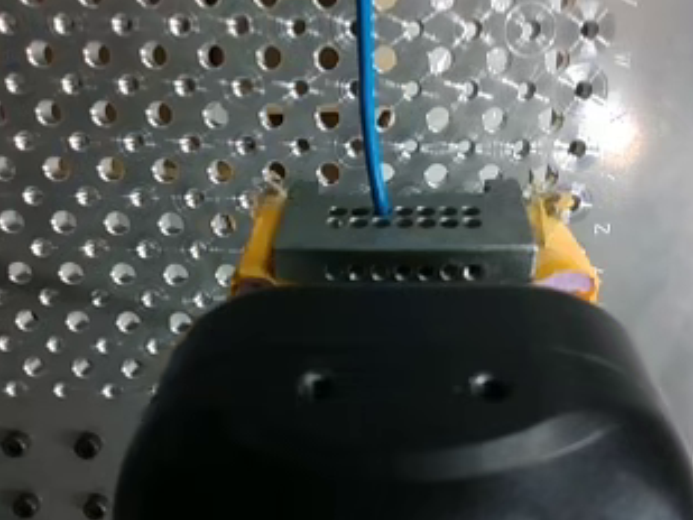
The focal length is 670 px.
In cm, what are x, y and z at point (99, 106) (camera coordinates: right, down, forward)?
(-8.8, -5.5, 24.6)

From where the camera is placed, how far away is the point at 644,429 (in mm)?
73

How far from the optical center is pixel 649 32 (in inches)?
8.97

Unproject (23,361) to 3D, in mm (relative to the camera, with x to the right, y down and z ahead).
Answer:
(-130, 41, 278)

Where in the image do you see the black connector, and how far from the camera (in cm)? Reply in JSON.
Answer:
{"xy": [402, 247], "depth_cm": 11.4}

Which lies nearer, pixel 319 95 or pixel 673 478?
pixel 673 478

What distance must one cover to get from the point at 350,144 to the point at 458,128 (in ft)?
0.13

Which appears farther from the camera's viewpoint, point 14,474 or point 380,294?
point 14,474

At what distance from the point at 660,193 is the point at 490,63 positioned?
80mm

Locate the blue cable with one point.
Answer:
(371,101)

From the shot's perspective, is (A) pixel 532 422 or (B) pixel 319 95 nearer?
(A) pixel 532 422

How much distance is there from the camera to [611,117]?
0.24m

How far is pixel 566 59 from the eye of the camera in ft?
0.76

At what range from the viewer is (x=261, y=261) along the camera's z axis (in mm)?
119

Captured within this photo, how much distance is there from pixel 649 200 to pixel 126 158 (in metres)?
0.19

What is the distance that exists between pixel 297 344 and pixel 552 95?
0.609 feet

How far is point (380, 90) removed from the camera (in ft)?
0.78

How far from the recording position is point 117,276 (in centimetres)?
26.5

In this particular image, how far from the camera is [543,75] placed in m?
0.23
